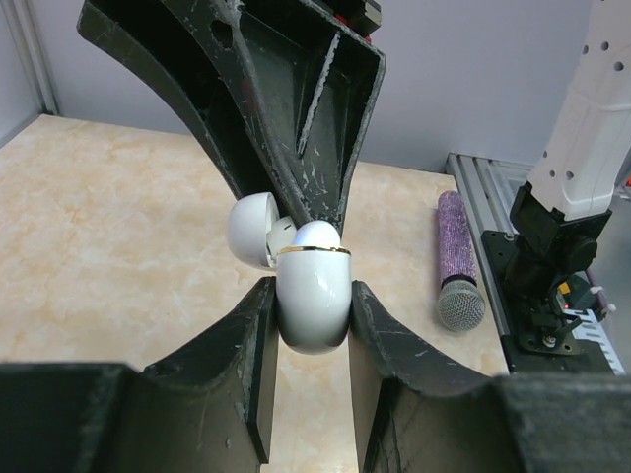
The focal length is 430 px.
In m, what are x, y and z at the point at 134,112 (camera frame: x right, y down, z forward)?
(-0.329, -0.225, 0.768)

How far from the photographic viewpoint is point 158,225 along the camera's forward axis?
54.8 centimetres

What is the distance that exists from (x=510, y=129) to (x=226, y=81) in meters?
0.721

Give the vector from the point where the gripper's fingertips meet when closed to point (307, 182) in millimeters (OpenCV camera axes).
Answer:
(-2, -38, 1)

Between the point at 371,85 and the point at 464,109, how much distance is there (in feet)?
2.064

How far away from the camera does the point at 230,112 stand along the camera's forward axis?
167mm

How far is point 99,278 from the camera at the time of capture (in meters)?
0.473

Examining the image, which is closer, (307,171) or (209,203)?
(307,171)

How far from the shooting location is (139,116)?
30.24 inches

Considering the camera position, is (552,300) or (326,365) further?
(552,300)

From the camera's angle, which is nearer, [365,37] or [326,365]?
[365,37]

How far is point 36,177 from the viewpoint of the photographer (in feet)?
1.924

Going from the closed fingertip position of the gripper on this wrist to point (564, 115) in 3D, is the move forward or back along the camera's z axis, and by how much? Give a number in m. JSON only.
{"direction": "forward", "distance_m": 0.242}

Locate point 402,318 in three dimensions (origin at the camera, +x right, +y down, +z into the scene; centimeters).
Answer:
(9.9, 9.4, 48.7)

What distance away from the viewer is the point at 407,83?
0.703 m

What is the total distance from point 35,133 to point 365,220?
0.536 m

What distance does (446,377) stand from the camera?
0.228ft

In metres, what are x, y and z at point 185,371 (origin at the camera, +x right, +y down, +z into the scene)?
(-0.022, 0.023, 0.071)

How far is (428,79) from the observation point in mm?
699

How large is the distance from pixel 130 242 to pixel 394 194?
15.24 inches

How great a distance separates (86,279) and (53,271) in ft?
0.132

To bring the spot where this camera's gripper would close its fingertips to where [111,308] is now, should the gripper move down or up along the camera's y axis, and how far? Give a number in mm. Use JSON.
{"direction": "down", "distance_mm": 57}

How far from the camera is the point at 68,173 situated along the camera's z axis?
1.978 feet

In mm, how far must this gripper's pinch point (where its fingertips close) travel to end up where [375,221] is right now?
470

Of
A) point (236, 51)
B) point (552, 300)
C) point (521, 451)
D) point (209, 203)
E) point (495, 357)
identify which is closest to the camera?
point (521, 451)

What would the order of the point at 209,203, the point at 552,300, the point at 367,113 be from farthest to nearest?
the point at 209,203
the point at 552,300
the point at 367,113

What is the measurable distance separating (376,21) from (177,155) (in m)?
0.555
